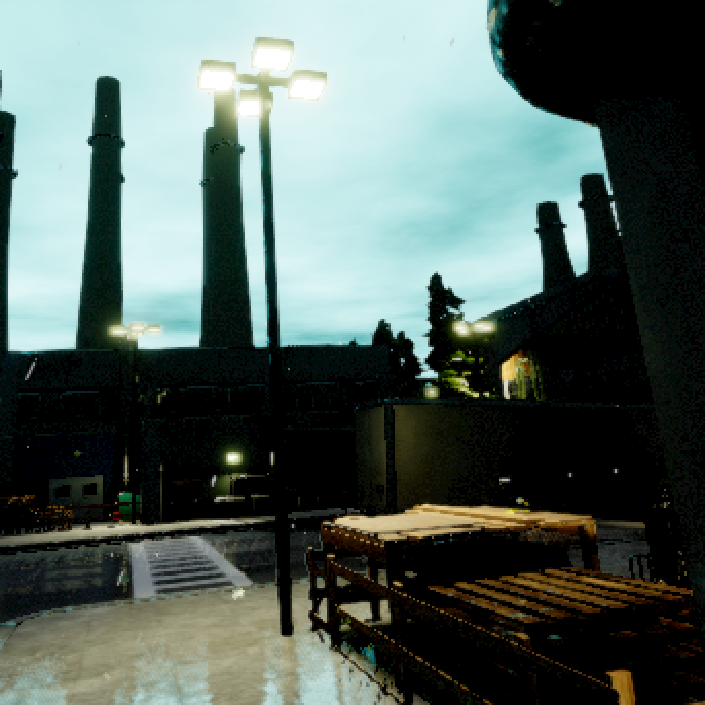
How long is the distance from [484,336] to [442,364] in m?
29.4

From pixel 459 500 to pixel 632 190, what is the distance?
12958 mm

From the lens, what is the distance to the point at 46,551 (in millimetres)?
26994

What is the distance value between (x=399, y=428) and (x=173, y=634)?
7.64 m

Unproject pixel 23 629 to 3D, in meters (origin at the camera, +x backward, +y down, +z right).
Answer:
(-12.33, 4.89, -5.92)

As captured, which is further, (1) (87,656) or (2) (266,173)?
(2) (266,173)

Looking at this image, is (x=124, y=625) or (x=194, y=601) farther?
(x=194, y=601)

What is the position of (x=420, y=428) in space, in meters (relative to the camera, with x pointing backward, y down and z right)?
(-17.40, 1.85, 1.71)

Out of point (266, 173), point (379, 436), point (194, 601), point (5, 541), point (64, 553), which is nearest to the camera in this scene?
point (266, 173)

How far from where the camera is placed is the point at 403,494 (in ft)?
55.7

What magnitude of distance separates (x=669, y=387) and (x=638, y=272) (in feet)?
3.13

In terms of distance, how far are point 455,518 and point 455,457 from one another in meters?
8.07

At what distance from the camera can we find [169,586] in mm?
17387

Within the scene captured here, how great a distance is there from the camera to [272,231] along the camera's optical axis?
11747 mm

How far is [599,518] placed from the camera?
1263 inches

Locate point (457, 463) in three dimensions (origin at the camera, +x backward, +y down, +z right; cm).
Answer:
(-1758, 274, 266)

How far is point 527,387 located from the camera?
38.4 metres

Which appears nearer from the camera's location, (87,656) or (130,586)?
(87,656)

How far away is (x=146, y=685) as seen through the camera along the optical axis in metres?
8.83

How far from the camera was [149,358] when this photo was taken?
138ft

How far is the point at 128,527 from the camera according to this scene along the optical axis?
32781 mm

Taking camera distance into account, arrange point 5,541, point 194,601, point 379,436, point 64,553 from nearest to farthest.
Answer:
point 194,601
point 379,436
point 64,553
point 5,541

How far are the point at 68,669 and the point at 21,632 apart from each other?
311cm
